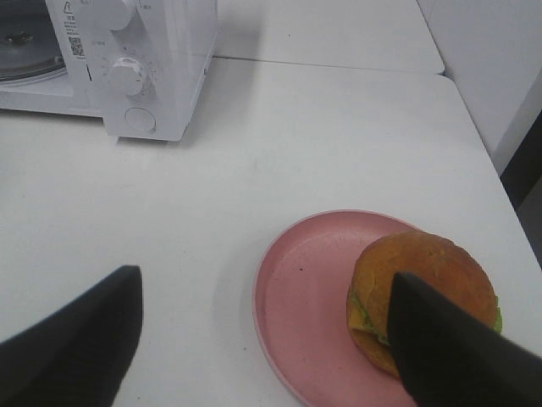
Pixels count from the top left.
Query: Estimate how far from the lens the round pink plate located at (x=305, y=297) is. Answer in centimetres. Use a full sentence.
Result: The round pink plate located at (x=305, y=297) has a depth from the camera of 38.5 centimetres.
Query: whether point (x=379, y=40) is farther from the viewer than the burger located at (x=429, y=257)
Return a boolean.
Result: True
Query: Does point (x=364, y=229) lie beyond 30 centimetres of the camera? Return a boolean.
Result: True
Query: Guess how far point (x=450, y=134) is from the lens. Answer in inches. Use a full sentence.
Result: Measured from the camera, point (x=450, y=134) is 22.9 inches away.
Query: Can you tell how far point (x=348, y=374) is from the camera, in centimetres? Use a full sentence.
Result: The estimated depth of point (x=348, y=374) from the camera is 34.1 centimetres.
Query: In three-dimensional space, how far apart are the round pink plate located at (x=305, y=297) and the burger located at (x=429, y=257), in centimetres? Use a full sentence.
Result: The direct distance between the round pink plate located at (x=305, y=297) and the burger located at (x=429, y=257) works out to 13.2 centimetres.
